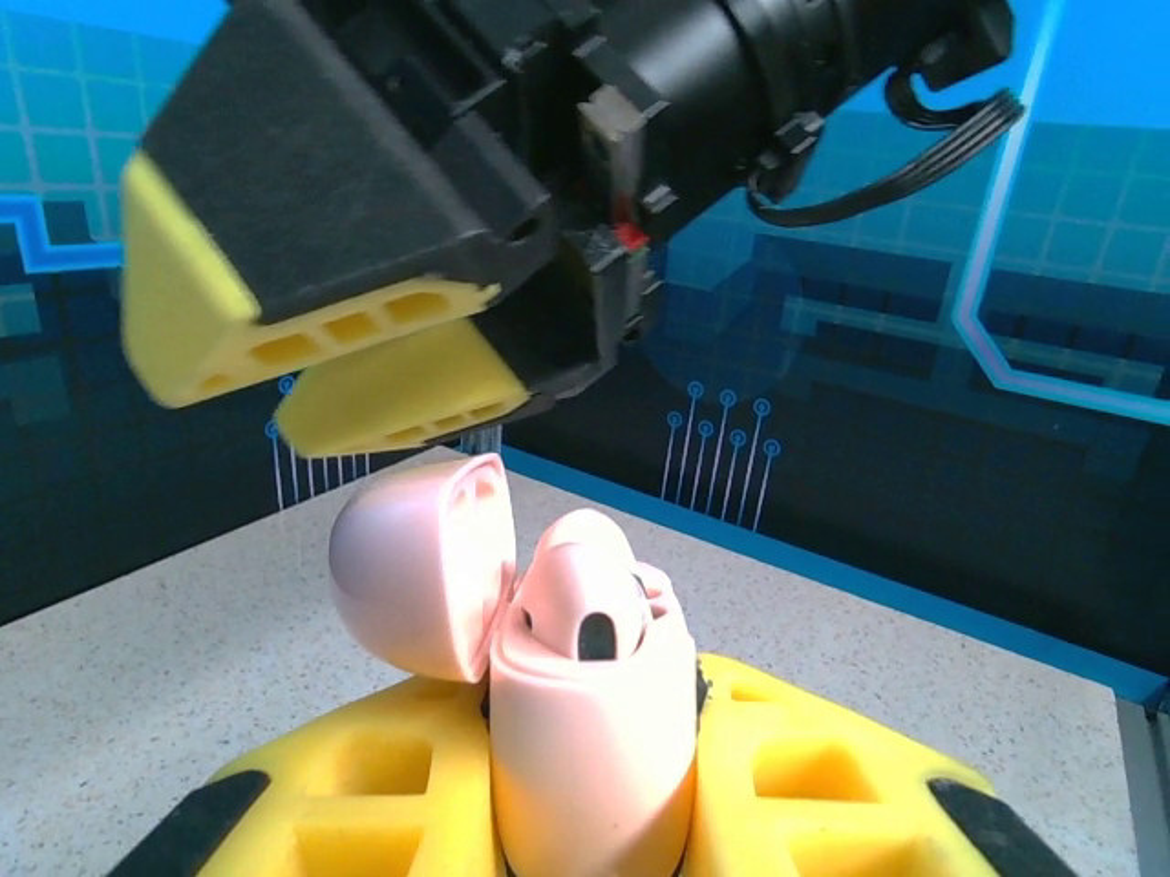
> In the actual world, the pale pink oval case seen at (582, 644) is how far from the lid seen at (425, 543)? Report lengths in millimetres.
19
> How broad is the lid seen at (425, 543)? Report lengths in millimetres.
20
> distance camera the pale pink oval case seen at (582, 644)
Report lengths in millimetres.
69
